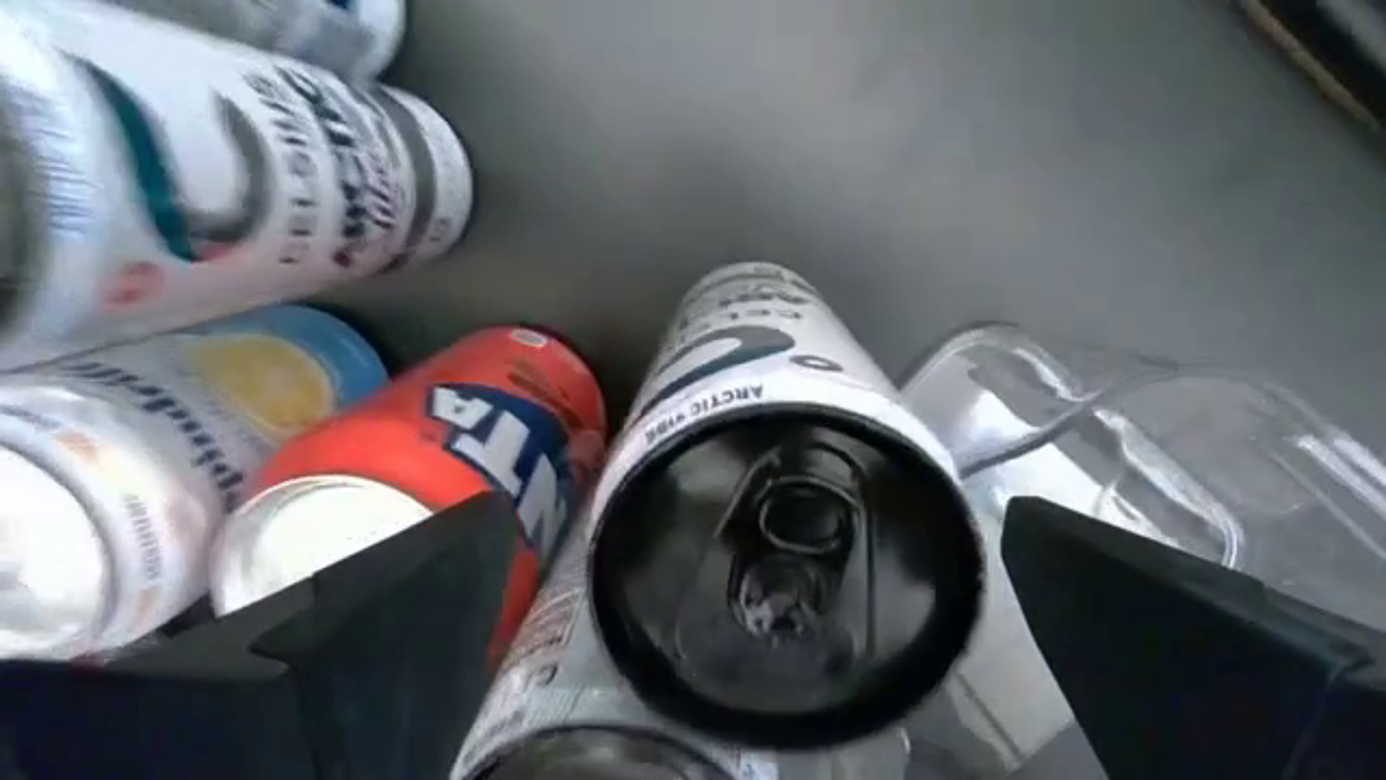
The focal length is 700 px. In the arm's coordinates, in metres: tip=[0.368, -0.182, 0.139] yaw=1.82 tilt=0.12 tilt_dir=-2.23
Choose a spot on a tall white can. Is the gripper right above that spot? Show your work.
Tall white can: at (756, 540)
Spot straight below the gripper: (759, 513)
Error right in the image ≈ -0.001 m
Error up in the image ≈ 0.000 m
Image right, in the arm's axes = (cos(yaw), sin(yaw)) = (cos(1.82), sin(1.82)) = (-0.247, 0.969)
Image up, in the arm's axes = (-sin(yaw), cos(yaw)) = (-0.969, -0.247)
Move = error right · image right + error up · image up = -0.001 · (-0.247, 0.969) + 0.000 · (-0.969, -0.247) = (0.000, -0.001) m
New position = tip + move = (0.368, -0.182) + (0.000, -0.001) = (0.368, -0.183) m
Length of the move = √(0.000² + (-0.001)²) = 0.001 m
Lined up (within 0.02 m)? 0.001 < 0.02, so yes
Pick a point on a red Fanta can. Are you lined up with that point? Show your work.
Red Fanta can: at (468, 443)
Spot straight below the gripper: (759, 513)
Error right in the image ≈ -0.064 m
Error up in the image ≈ -0.005 m, ignoring height (the point only appears above the landing spot because of the viewpoint)
Image right, in the arm's axes = (cos(yaw), sin(yaw)) = (cos(1.82), sin(1.82)) = (-0.247, 0.969)
Image up, in the arm's axes = (-sin(yaw), cos(yaw)) = (-0.969, -0.247)
Move = error right · image right + error up · image up = -0.064 · (-0.247, 0.969) + (-0.005) · (-0.969, -0.247) = (0.021, -0.061) m
New position = tip + move = (0.368, -0.182) + (0.021, -0.061) = (0.389, -0.243) m
Length of the move = √(0.021² + (-0.061)²) = 0.065 m
Lined up (within 0.02 m)? 0.065 ≥ 0.02, so no
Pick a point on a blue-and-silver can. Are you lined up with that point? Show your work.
Blue-and-silver can: at (206, 401)
Spot straight below the gripper: (759, 513)
Error right in the image ≈ -0.133 m
Error up in the image ≈ 0.000 m
Image right, in the arm's axes = (cos(yaw), sin(yaw)) = (cos(1.82), sin(1.82)) = (-0.247, 0.969)
Image up, in the arm's axes = (-sin(yaw), cos(yaw)) = (-0.969, -0.247)
Move = error right · image right + error up · image up = -0.133 · (-0.247, 0.969) + 0.000 · (-0.969, -0.247) = (0.033, -0.129) m
New position = tip + move = (0.368, -0.182) + (0.033, -0.129) = (0.401, -0.311) m
Length of the move = √(0.033² + (-0.129)²) = 0.133 m
Lined up (within 0.02 m)? 0.133 ≥ 0.02, so no
